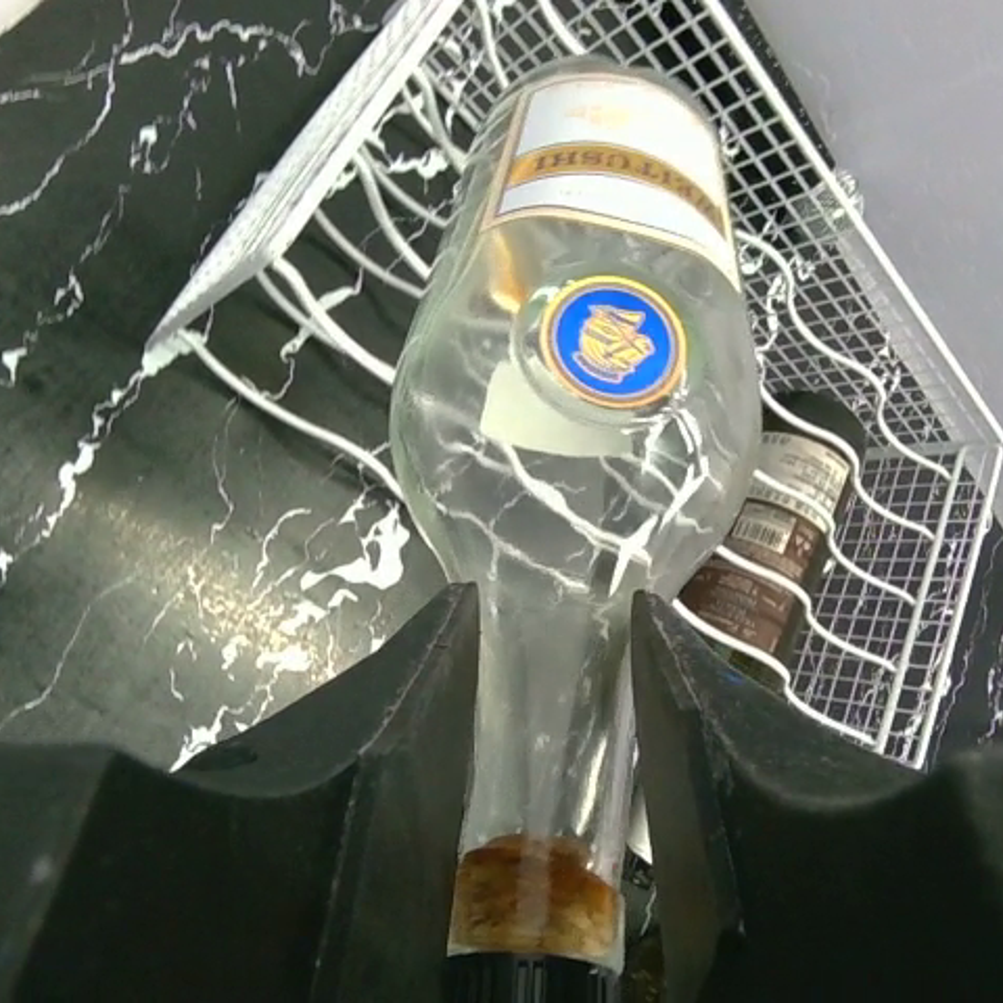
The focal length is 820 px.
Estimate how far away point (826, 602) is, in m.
0.51
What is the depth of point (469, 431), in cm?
14.9
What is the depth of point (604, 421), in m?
0.15
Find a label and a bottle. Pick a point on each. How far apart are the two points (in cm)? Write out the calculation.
Label: at (609, 151), depth ≈ 18.2 cm
Bottle: at (575, 416), depth ≈ 14.9 cm
Gap across the image ≈ 6.4 cm
Depth gap = 18.2 − 14.9 = 3.3 cm
Total distance = √(gap across the image² + depth gap²) = √(6.4² + 3.3²) = 7.2 cm
